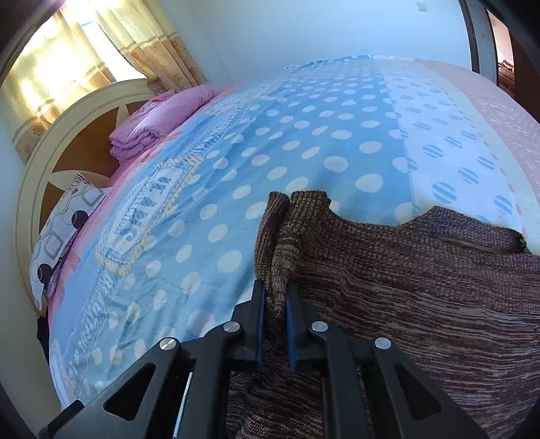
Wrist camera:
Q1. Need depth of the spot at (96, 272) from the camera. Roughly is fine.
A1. 32 centimetres.

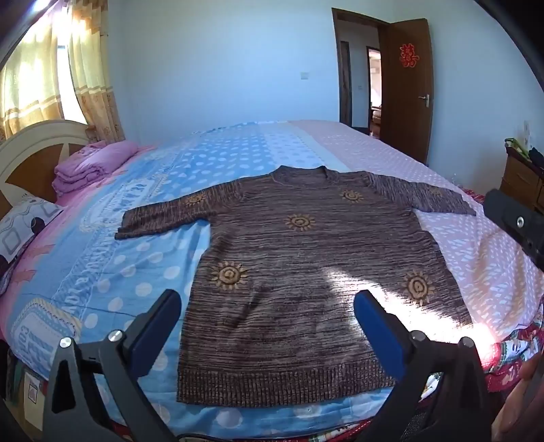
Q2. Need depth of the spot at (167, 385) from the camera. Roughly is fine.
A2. 17 centimetres.

